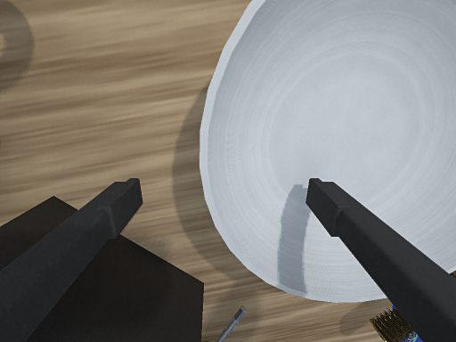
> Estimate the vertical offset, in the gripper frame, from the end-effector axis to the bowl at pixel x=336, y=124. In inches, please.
1.4 up
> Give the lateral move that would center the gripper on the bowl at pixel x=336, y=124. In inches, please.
2.4 right
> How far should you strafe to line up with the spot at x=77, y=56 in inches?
2.7 left
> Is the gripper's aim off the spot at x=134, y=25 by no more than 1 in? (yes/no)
No
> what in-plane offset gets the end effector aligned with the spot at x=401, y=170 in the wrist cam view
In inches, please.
4.2 right, then 0.3 up
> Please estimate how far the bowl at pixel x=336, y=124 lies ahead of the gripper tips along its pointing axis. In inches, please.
0.5
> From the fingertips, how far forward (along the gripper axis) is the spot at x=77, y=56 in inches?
0.4
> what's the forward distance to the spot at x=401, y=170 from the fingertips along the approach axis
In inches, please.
0.5
